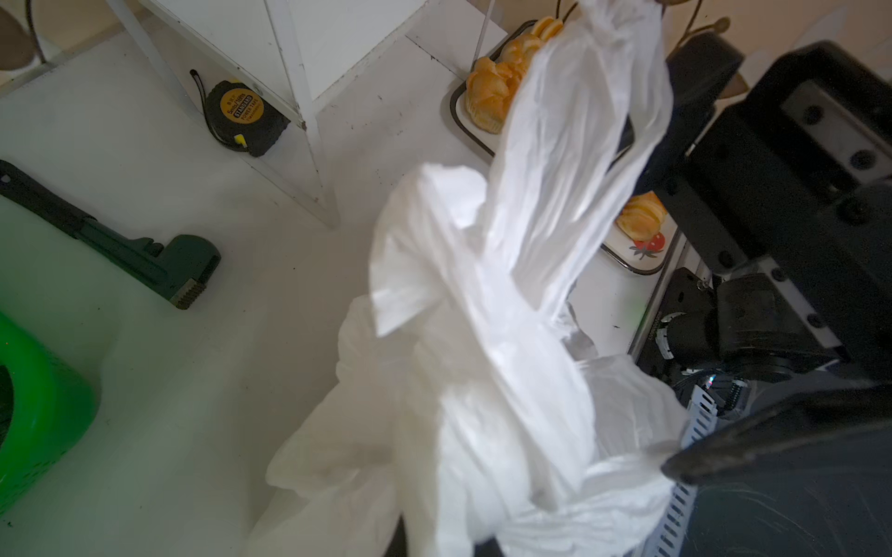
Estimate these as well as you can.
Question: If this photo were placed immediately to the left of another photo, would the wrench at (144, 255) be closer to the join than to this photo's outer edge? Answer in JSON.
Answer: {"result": "no"}

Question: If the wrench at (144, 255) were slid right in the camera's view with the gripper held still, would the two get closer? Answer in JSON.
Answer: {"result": "yes"}

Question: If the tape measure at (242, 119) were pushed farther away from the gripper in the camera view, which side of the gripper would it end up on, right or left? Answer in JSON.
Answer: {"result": "left"}

